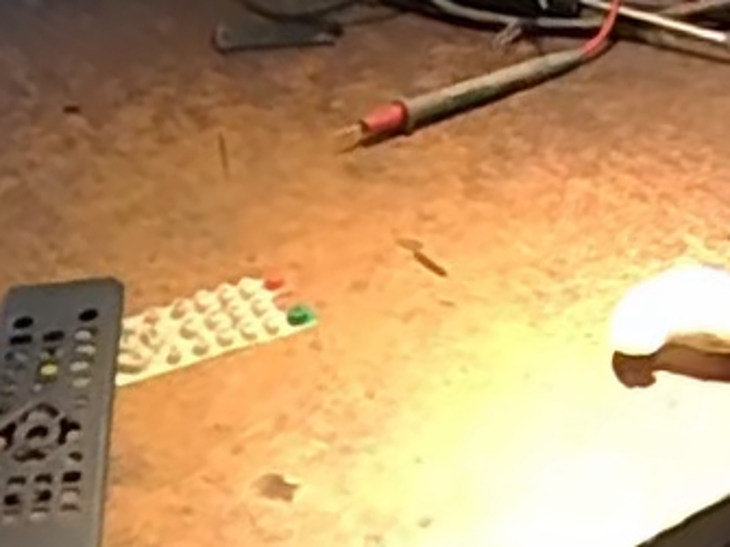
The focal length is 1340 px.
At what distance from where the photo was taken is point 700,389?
1.338 feet

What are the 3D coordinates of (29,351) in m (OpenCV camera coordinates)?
(-0.106, 0.025, 0.423)

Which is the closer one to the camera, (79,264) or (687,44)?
(79,264)

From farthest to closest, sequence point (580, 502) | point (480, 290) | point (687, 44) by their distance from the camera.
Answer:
point (687, 44)
point (480, 290)
point (580, 502)

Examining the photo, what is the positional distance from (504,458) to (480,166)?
167 millimetres

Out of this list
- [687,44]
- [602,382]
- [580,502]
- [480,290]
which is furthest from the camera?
[687,44]

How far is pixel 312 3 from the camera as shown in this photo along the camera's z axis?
648 millimetres

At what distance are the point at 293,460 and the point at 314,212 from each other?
0.134 m

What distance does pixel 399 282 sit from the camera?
0.459 m

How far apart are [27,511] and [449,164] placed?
23.0cm

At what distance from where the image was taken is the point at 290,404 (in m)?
0.412

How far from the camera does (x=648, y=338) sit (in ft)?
1.373

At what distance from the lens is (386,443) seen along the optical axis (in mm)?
392

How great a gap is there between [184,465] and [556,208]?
18.3 cm

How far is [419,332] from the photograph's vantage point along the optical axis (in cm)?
43.7

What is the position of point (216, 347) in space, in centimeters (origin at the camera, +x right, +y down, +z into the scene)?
(-4.8, 2.4, 43.1)

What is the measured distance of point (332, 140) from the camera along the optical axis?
53.8 centimetres

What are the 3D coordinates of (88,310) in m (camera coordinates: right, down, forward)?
(-0.089, 0.012, 0.433)

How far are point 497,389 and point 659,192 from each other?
0.434 ft

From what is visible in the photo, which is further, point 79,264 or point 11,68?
point 11,68

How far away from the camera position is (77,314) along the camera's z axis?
1.419 ft

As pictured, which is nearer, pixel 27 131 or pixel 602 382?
pixel 602 382

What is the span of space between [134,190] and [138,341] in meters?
0.103
